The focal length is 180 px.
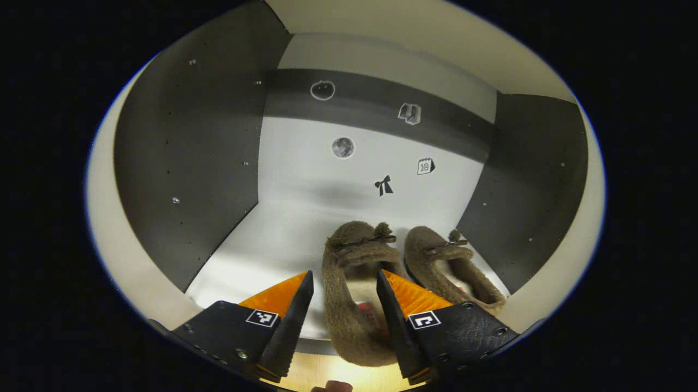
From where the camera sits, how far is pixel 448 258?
0.172 m

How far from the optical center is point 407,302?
0.291 feet

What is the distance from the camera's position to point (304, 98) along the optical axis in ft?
0.814

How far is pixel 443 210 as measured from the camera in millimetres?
393

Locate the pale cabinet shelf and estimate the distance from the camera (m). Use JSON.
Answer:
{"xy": [262, 245], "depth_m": 0.241}

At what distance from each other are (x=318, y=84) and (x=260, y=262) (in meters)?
0.333

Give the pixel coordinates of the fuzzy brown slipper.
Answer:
(351,283)

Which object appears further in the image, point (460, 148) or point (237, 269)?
point (460, 148)

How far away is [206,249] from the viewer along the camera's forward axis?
0.172 meters

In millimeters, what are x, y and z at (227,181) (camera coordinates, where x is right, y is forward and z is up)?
(-176, 211, 28)

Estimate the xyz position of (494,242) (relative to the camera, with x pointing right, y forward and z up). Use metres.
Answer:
(0.307, 0.258, -0.104)

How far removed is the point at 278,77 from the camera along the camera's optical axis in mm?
218

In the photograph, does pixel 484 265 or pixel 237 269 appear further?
pixel 484 265

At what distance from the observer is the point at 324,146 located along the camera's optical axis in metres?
0.300

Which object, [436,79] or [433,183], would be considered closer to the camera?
[436,79]

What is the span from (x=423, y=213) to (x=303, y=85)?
0.403m

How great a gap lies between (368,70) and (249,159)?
0.901ft

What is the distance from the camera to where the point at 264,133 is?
27.5 cm

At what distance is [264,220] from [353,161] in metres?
0.211
